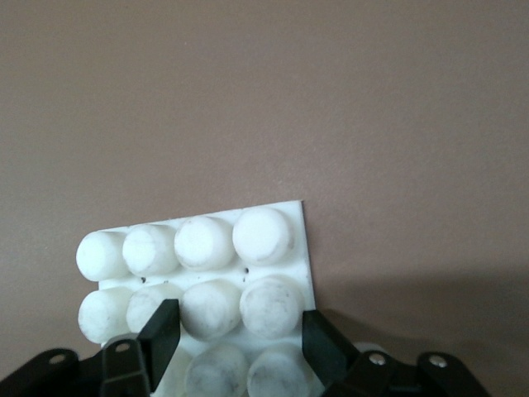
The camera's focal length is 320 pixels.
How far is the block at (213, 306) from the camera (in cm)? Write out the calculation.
Actual size ≈ 12.1 cm
Edge pixels: (78, 320), (313, 297)
Size in pixels = √((313 - 78)² + (320 - 297)²) = 236 px
Depth = focal length × actual size / size in pixels = 320 × 12.1 / 236 = 16.4 cm
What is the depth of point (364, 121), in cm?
15.7
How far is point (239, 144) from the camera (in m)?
0.18
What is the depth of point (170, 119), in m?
0.20
